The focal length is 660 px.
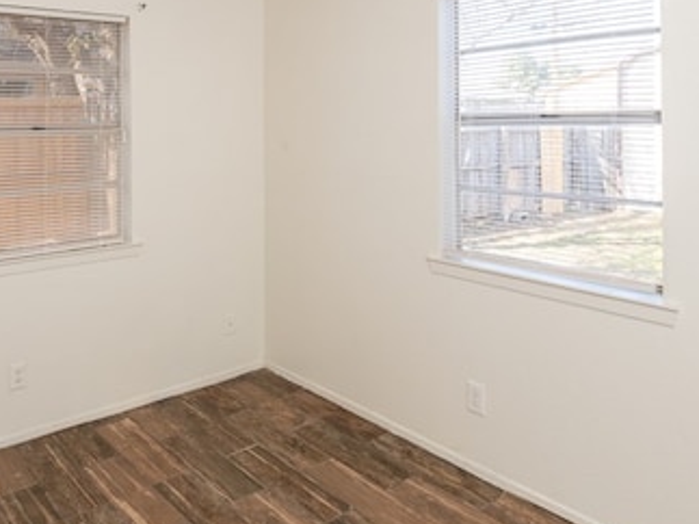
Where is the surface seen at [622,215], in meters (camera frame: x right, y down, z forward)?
(0.99, -0.18, 2.60)

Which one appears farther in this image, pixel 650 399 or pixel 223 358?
pixel 223 358

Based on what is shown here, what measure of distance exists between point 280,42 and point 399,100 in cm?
103

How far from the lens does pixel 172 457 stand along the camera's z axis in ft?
10.1

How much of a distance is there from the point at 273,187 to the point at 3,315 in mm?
1714

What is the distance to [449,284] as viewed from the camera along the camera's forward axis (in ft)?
10.2

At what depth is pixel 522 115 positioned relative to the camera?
282cm

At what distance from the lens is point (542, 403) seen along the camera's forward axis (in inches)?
112

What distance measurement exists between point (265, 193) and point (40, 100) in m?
1.48

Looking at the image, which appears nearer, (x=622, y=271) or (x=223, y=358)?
(x=622, y=271)

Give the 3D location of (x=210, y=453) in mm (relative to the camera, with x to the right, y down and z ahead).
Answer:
(-668, 901, 3140)

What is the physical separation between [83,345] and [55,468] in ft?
2.15

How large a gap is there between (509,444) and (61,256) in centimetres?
228

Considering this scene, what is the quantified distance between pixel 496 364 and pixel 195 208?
1846 millimetres

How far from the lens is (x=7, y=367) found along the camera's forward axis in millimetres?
3069

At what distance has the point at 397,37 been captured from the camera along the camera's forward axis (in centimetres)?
316

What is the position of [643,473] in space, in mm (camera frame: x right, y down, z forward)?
(1017, 734, 2587)

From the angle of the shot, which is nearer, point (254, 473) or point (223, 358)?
point (254, 473)

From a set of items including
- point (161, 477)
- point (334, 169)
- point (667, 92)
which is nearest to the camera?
point (667, 92)

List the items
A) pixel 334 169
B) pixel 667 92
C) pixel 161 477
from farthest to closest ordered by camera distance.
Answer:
1. pixel 334 169
2. pixel 161 477
3. pixel 667 92

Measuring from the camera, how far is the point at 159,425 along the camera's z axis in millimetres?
3395

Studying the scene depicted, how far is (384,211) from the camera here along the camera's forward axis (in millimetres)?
3362

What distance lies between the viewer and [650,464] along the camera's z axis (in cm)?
257
